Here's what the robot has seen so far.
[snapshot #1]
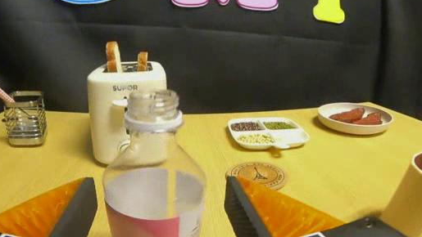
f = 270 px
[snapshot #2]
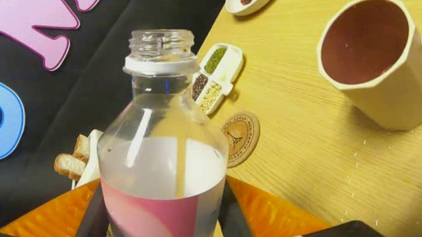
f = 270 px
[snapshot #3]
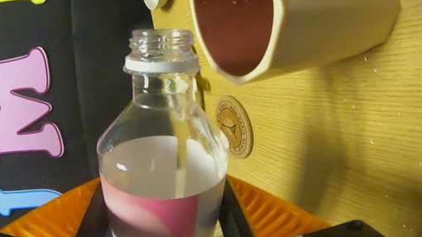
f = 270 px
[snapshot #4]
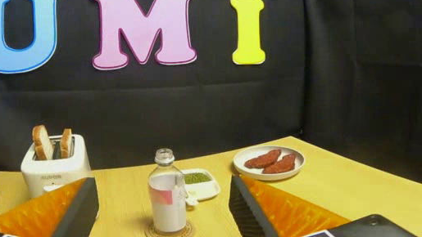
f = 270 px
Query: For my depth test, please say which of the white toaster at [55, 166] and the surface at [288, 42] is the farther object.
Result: The surface at [288, 42].
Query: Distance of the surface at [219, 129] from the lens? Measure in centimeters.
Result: 100cm.
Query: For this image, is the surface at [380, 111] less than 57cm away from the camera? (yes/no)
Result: No.
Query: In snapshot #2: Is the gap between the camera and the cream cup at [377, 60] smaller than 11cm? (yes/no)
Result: No.
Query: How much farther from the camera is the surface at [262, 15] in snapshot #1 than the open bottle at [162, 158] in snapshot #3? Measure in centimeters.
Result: 67cm.
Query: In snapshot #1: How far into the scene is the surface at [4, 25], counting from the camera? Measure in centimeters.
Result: 55cm.
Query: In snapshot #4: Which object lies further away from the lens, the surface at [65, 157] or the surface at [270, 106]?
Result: The surface at [270, 106].
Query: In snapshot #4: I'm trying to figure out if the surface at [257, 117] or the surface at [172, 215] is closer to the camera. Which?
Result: The surface at [172, 215].
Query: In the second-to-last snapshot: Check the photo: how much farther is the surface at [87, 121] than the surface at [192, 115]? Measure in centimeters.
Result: 58cm.
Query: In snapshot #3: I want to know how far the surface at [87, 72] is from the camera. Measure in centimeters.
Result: 69cm.
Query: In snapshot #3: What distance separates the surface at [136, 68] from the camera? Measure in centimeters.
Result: 10cm.
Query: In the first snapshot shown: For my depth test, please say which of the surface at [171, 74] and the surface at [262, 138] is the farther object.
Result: The surface at [171, 74].
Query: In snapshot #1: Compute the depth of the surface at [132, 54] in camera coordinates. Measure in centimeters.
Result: 70cm.
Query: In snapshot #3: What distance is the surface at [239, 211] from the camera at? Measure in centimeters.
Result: 12cm.
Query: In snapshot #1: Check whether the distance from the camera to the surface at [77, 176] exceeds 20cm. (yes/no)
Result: Yes.
